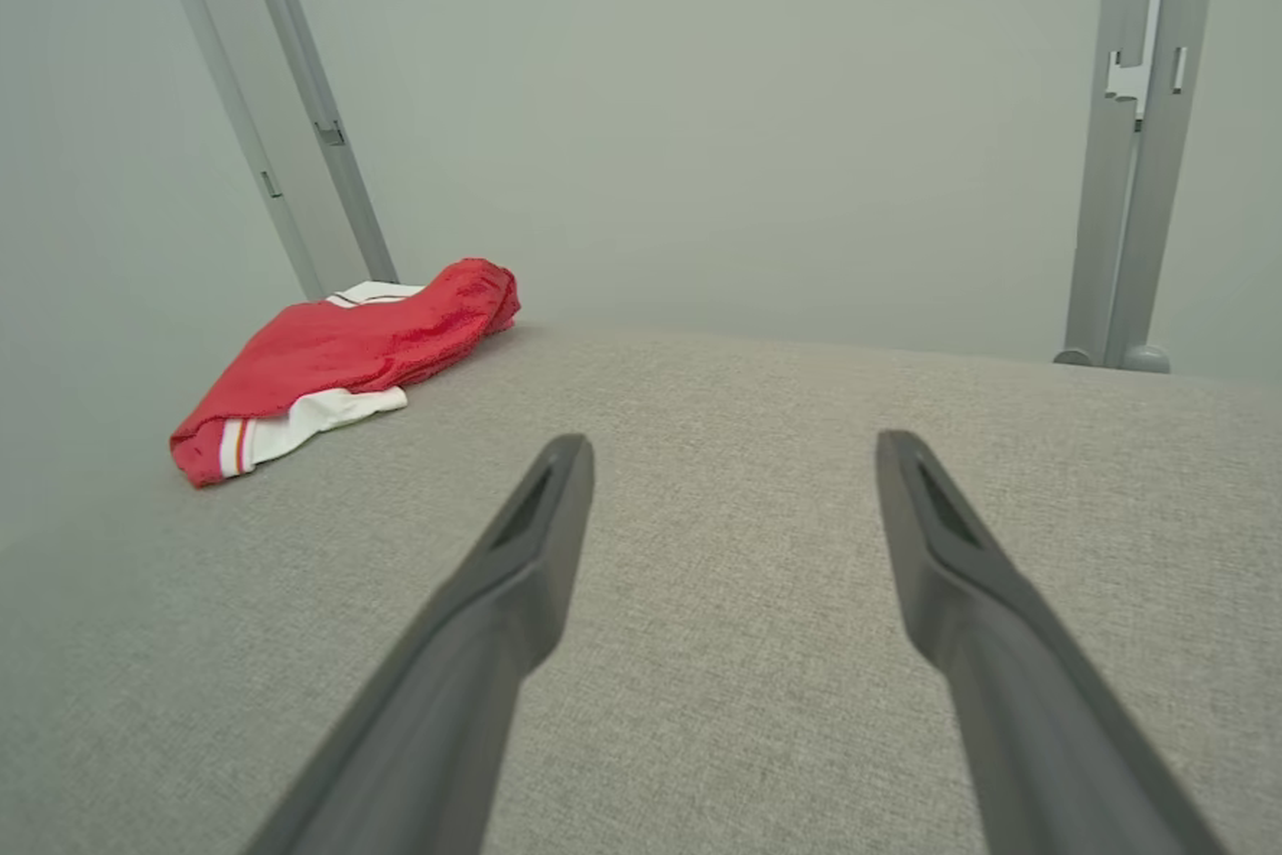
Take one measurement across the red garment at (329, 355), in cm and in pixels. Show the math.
Actual size ≈ 23.4 cm
Endpoints: (172, 434), (506, 269)
Size in pixels = sqrt((506 - 172)^2 + (434 - 269)^2) = 373 px
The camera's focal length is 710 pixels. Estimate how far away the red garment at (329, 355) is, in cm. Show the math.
Distance = focal length * actual size / size in pixels = 710 * 23.4 / 373 = 44.5 cm
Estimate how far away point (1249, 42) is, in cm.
48.7
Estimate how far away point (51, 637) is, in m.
0.32
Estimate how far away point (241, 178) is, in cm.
85.0
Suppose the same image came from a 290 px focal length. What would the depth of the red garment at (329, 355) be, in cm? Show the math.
Distance = focal length * actual size / size in pixels = 290 * 23.4 / 373 = 18.2 cm
